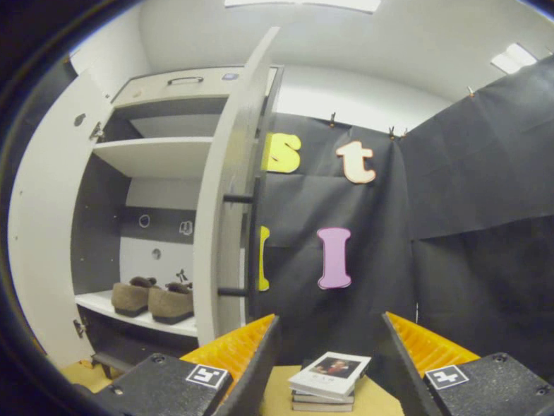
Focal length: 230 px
Which is at a greater distance from the camera, the point at (310, 61) or the point at (193, 321)? -> point at (310, 61)
Does the point at (396, 173) fall at a range of less than 1400 millimetres from the camera? -> Yes
How far does the point at (296, 167) lie from the point of view of this shot? [millimetres] Number only. -> 1054
Is the point at (374, 170) more than 2100 millimetres from where the picture was taken? -> No
How far away from the viewer does the point at (456, 364) sit? [millimetres] Number only. -> 50
how far is it the point at (193, 321) to the point at (456, 364)
[millimetres] Number only. -> 511
Report the point-to-point distance between the point at (296, 167) and the point at (396, 173). [millimetres] Number only. -> 551
In three-dimensional space, how far apart are the point at (374, 170) and the point at (338, 214)? [millimetres] Number only. -> 356
